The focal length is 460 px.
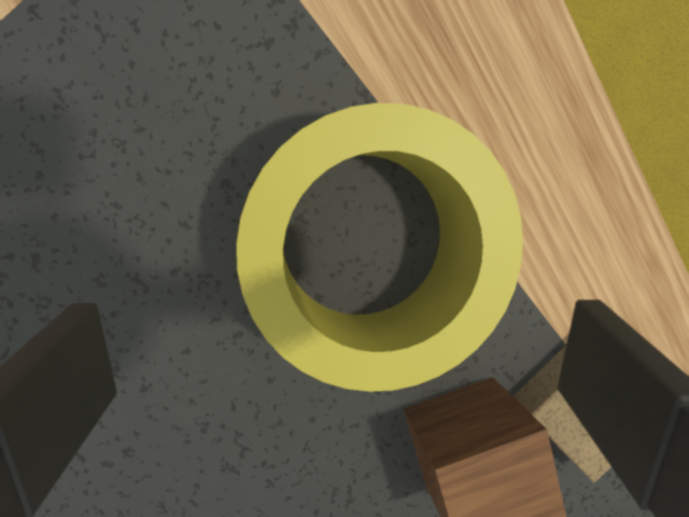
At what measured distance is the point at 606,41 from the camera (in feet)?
2.733

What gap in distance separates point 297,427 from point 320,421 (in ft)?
0.038

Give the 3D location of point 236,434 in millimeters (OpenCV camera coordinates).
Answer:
(-53, 87, 226)

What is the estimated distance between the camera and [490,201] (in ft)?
0.565

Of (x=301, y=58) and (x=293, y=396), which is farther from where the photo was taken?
(x=293, y=396)

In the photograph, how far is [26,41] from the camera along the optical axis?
0.183 meters

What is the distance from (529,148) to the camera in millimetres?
221

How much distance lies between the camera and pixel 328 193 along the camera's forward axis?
211mm

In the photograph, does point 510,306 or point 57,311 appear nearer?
point 57,311

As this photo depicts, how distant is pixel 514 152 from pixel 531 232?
4.0cm

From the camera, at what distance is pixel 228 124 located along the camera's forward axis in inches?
7.85

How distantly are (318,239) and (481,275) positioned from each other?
0.077 meters

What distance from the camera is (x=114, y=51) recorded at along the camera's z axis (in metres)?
0.188

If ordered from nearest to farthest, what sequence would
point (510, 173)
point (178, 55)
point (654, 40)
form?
point (178, 55) < point (510, 173) < point (654, 40)

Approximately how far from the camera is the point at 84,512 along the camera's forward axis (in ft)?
0.731

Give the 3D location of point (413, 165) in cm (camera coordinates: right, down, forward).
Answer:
(2.9, -3.9, 19.5)

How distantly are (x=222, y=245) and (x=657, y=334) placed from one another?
0.769 ft
